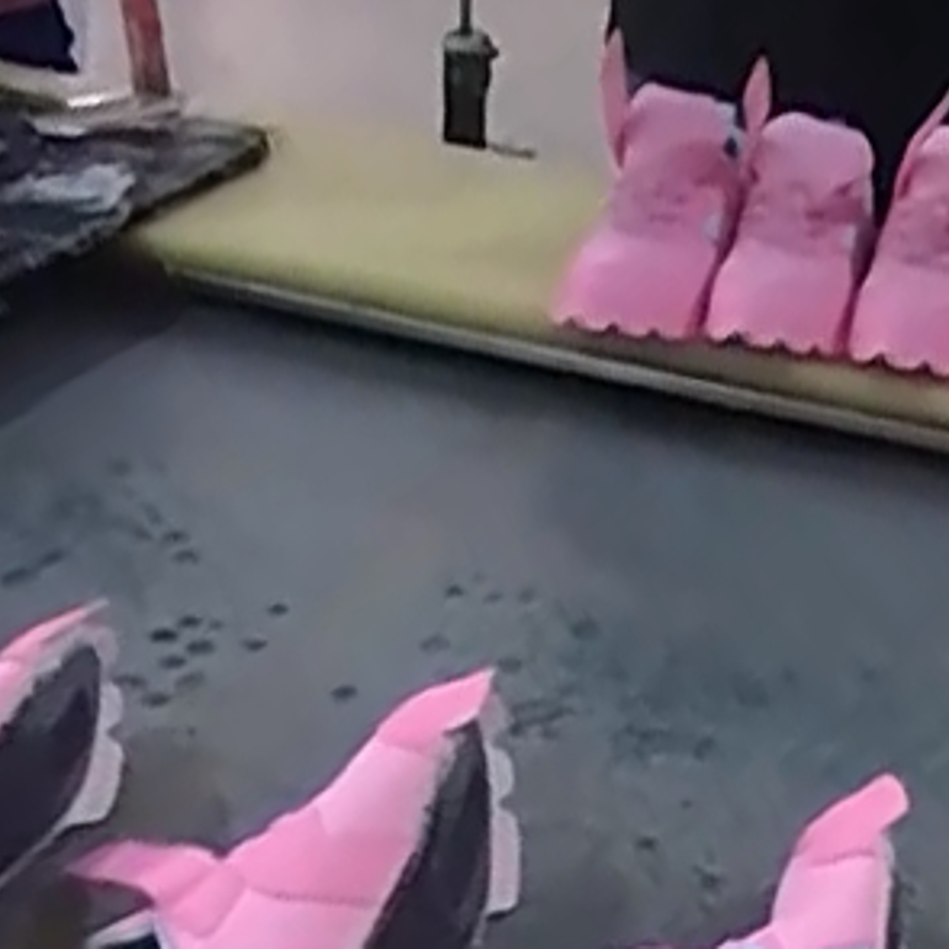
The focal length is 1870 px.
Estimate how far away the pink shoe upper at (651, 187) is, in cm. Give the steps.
Opposite edges: (616, 31), (558, 323)
Physical span ~ 18.3 cm
Span in pixels = sqrt((616 - 558)**2 + (323 - 31)**2) = 298 px
Distance = focal length * physical span / span in pixels = 1870 * 18.3 / 298 = 114.8 cm
